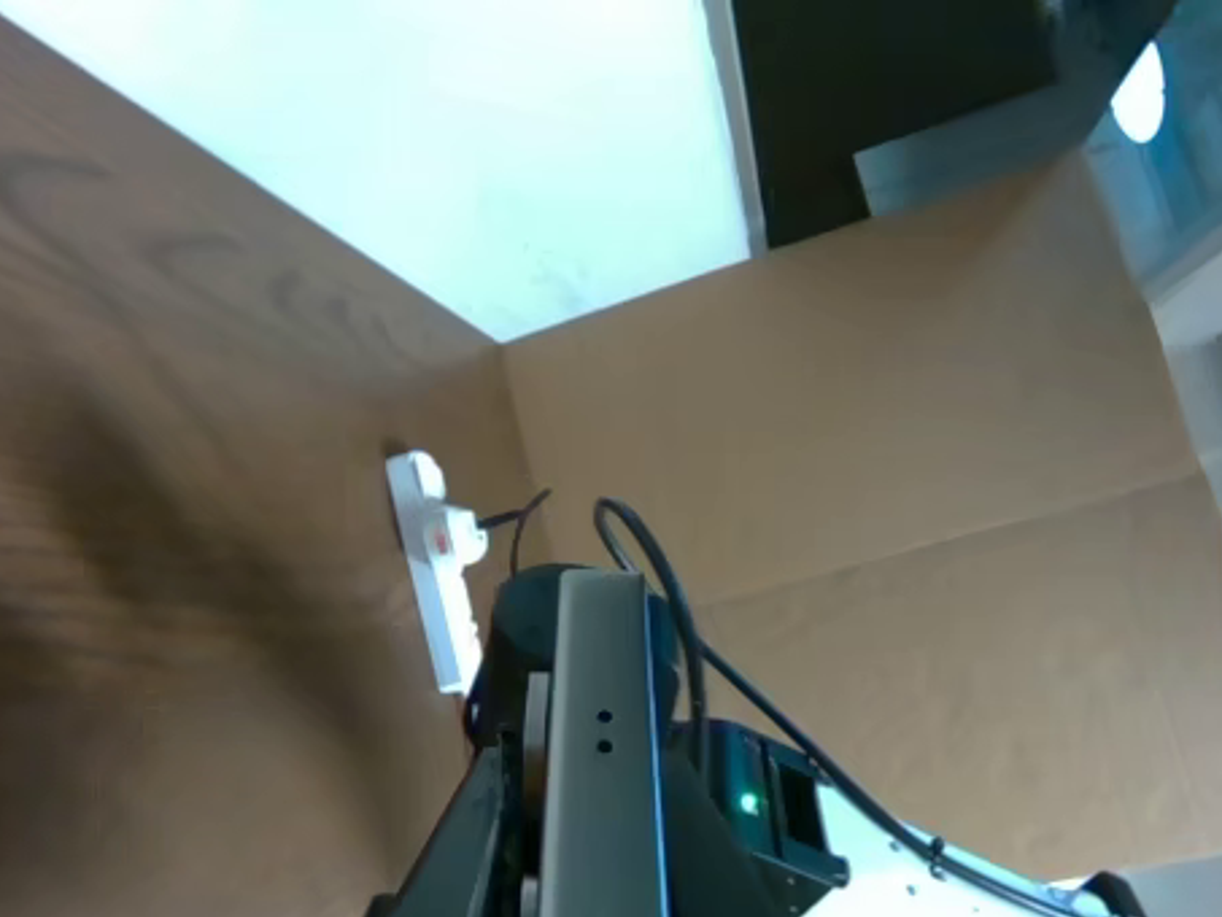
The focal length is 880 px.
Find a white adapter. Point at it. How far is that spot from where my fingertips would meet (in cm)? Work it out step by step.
Where the fingertips would meet: at (599, 797), depth ≈ 9.5 cm
White adapter: at (443, 535), depth ≈ 72.9 cm
Forward = object depth - fingertip depth = 72.9 - 9.5 = 63.4 cm
Right of the fingertips ≈ -13.6 cm
Down from the fingertips ≈ 0.6 cm
Total distance = √(forward² + right² + down²) = √(63.4² + (-13.6)² + 0.6²) = 64.8 cm
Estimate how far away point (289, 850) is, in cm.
49.6
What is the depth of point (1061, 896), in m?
0.403
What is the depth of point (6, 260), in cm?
41.7
